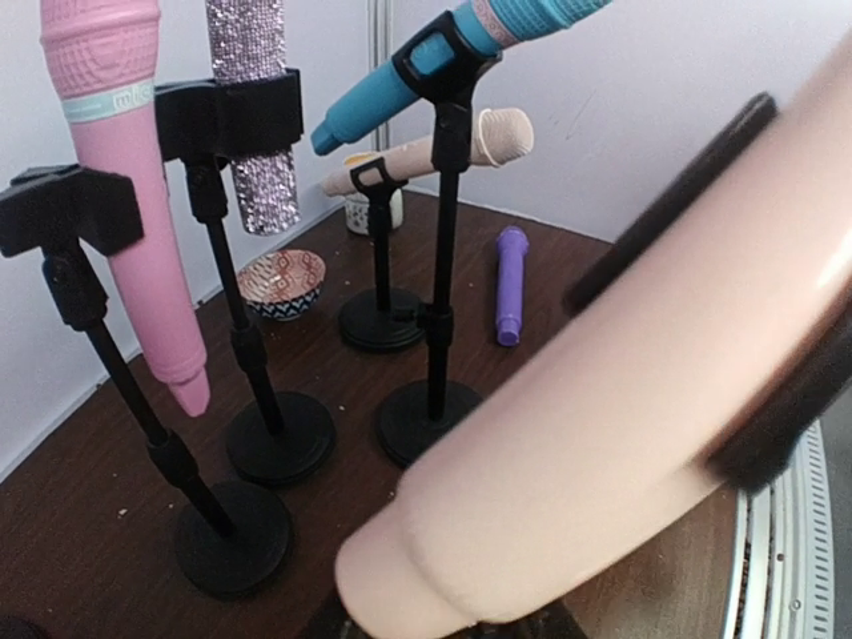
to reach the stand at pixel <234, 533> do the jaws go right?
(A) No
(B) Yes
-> (A) No
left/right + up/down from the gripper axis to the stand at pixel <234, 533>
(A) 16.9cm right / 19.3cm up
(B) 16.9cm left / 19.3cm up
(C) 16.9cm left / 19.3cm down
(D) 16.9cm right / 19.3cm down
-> (C) 16.9cm left / 19.3cm down
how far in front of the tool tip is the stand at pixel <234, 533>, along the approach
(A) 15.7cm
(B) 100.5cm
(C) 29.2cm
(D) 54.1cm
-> (A) 15.7cm
